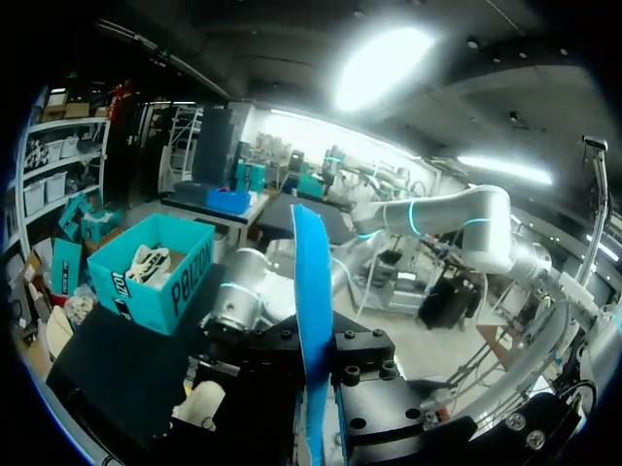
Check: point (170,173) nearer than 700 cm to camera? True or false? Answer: True.
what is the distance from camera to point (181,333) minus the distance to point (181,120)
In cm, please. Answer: Approximately -264.0 cm.
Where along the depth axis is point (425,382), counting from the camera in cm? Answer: Approximately 71.5 cm.
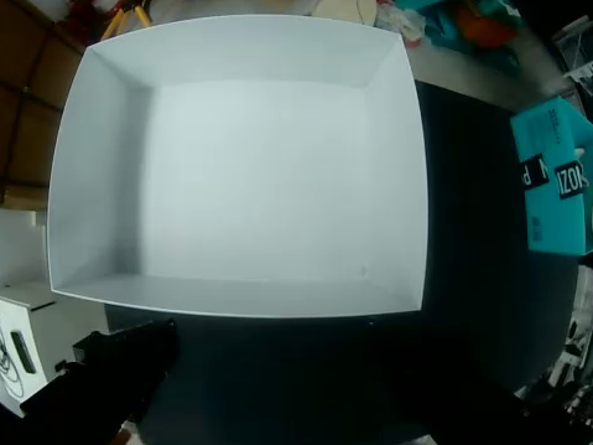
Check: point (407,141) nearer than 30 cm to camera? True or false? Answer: True.
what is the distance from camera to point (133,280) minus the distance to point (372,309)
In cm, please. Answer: Approximately 5.4 cm.
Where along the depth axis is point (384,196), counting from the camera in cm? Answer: Approximately 30.7 cm.
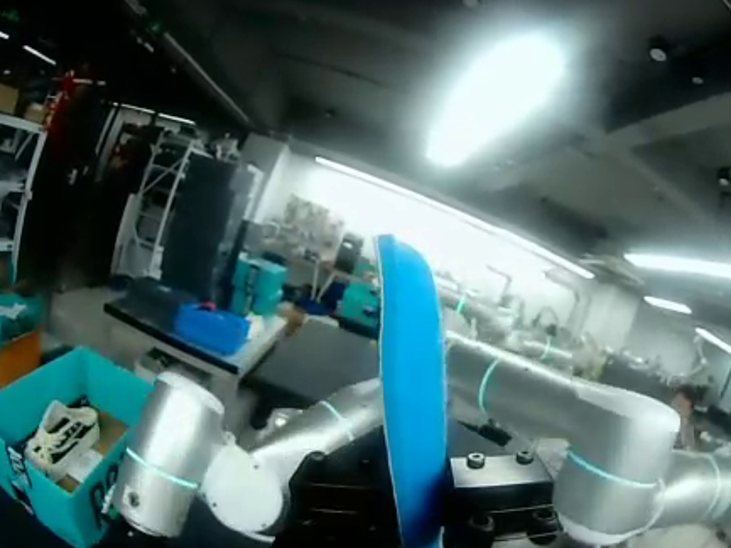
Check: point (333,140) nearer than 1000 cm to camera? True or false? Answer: True.
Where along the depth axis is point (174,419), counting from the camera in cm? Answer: Approximately 33.7 cm.
